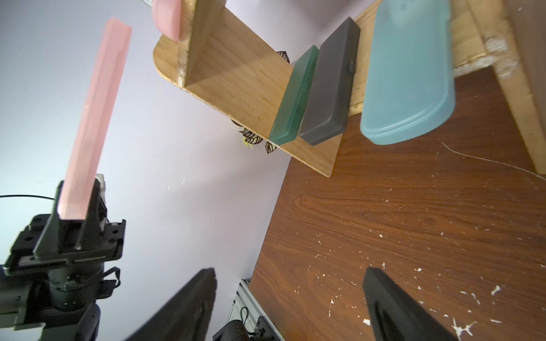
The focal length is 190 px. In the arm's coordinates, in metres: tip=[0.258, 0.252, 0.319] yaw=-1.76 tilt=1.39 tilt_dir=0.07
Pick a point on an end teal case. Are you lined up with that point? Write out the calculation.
End teal case: pixel (410, 85)
Where the gripper would land, going straight down: (501, 340)
Offset right in the image: about 0.091 m, after correcting for the viewing angle (in raw pixels, the point is left of the landing spot)
Offset up in the image: about 0.137 m
Image right, in the arm's axes = (cos(yaw), sin(yaw)) = (cos(-1.76), sin(-1.76)) = (-0.188, -0.982)
Image up, in the arm's axes = (-sin(yaw), cos(yaw)) = (0.982, -0.188)
Move = offset right * image right + offset up * image up = 0.091 * (-0.188, -0.982) + 0.137 * (0.982, -0.188) = (0.117, -0.115) m
Target = tip + move = (0.258, 0.252) + (0.117, -0.115) = (0.375, 0.137) m
Distance to move = sqrt(0.117^2 + (-0.115)^2) = 0.164 m
Lined up (within 0.02 m)? 0.164 >= 0.02, so no
